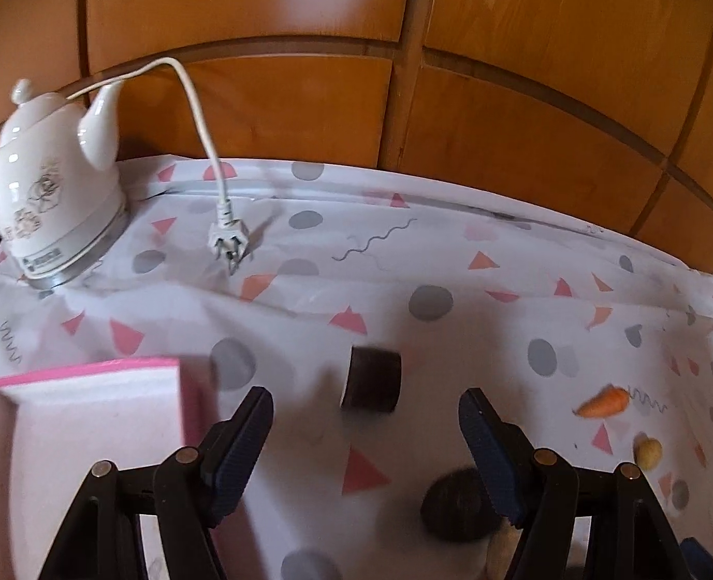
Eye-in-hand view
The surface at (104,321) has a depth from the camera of 17 centimetres.
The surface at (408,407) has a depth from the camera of 18 centimetres.
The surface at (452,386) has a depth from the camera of 19 centimetres.
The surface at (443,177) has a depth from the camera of 33 centimetres.
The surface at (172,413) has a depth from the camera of 15 centimetres.
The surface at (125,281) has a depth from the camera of 20 centimetres.
